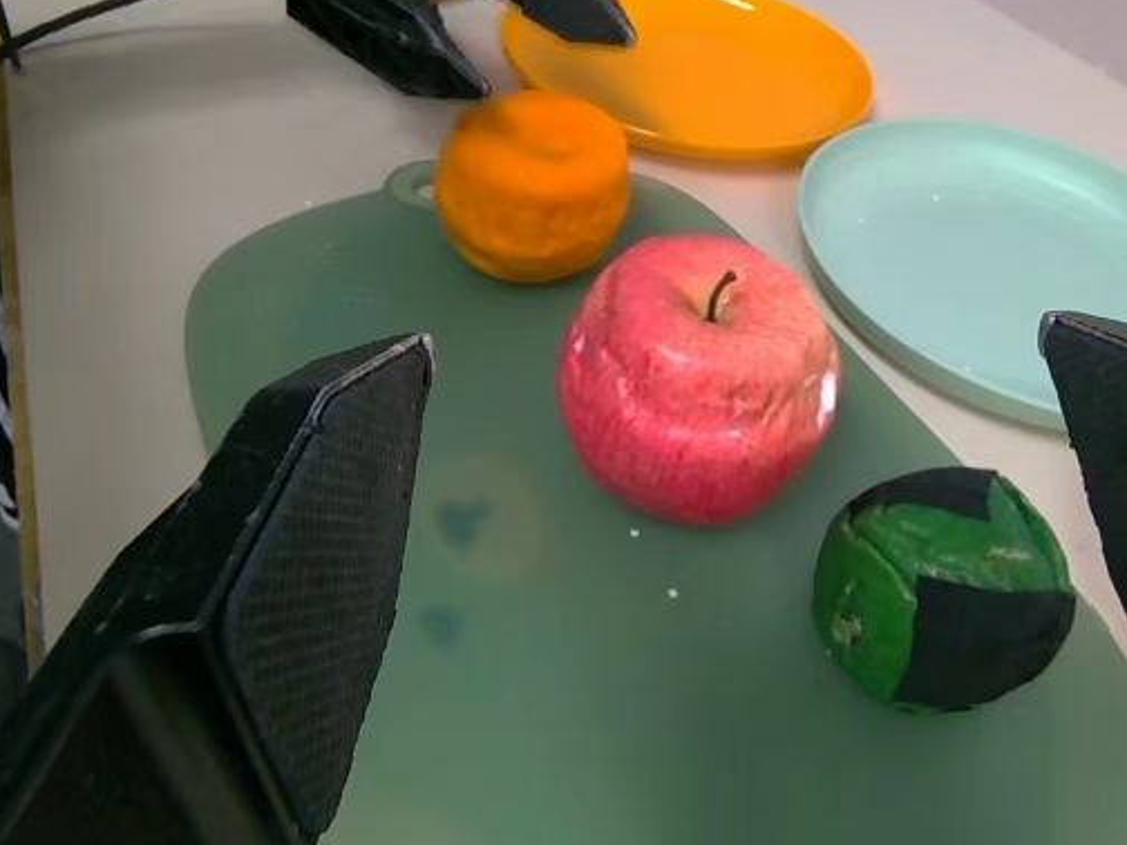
larger camera distance the orange at (531,184) or the green fruit ... the orange
the green fruit width ... 6.0 cm
width of the orange at (531,184) ... 6.7 cm
